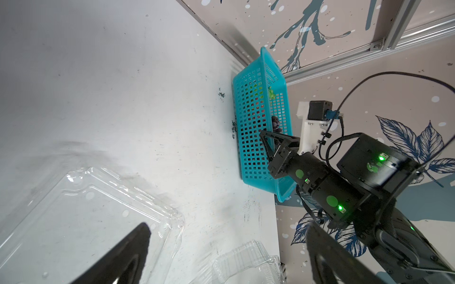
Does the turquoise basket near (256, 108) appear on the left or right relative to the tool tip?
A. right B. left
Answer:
A. right
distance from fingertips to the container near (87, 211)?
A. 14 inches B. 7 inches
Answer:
B. 7 inches
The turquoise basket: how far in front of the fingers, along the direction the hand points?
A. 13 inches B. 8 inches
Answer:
A. 13 inches
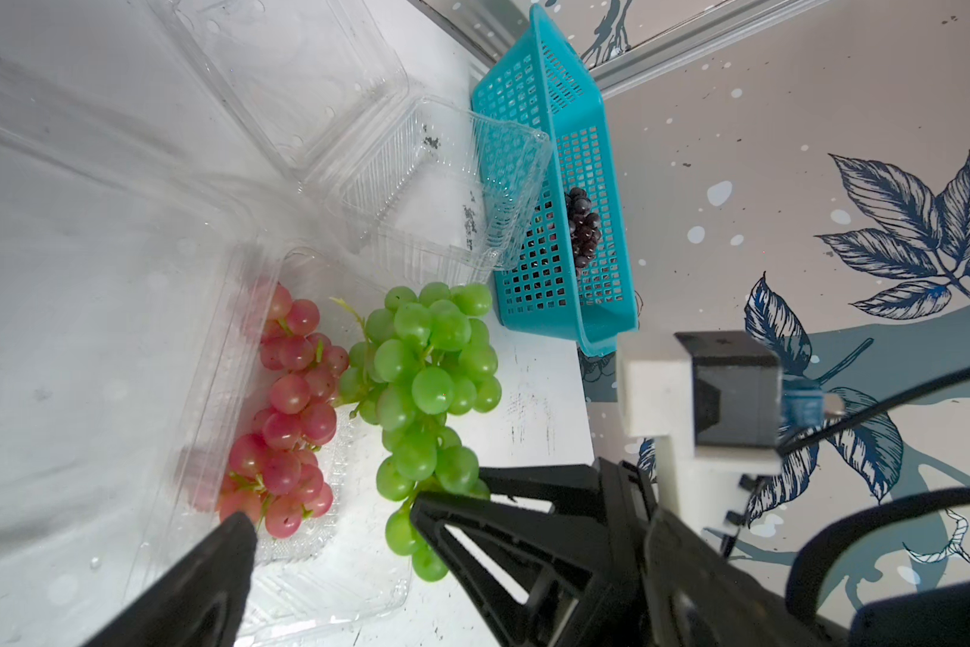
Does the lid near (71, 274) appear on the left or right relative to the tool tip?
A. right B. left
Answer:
B. left
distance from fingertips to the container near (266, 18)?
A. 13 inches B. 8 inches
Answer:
A. 13 inches
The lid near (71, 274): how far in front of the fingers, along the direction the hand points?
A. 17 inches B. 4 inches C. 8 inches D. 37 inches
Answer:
B. 4 inches
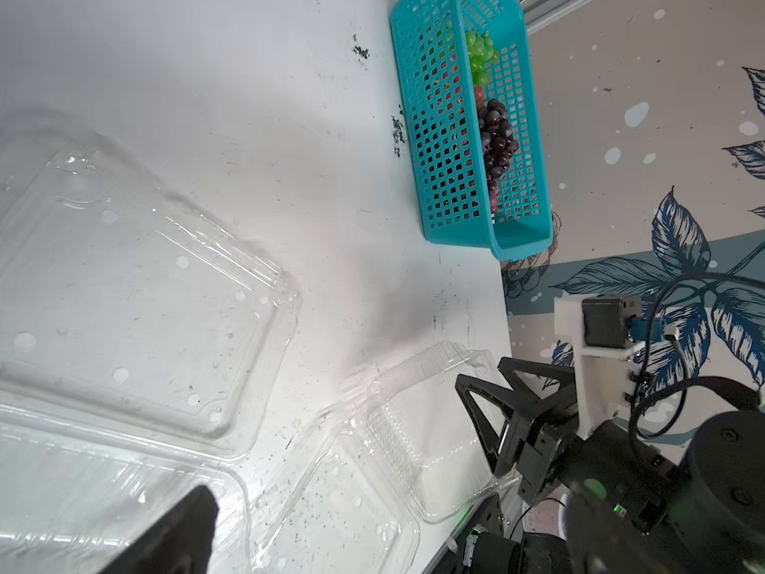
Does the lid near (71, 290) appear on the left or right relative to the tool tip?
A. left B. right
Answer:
A. left
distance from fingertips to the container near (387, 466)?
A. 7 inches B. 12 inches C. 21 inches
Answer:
B. 12 inches
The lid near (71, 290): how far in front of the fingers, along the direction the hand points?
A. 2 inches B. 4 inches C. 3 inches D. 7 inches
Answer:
B. 4 inches
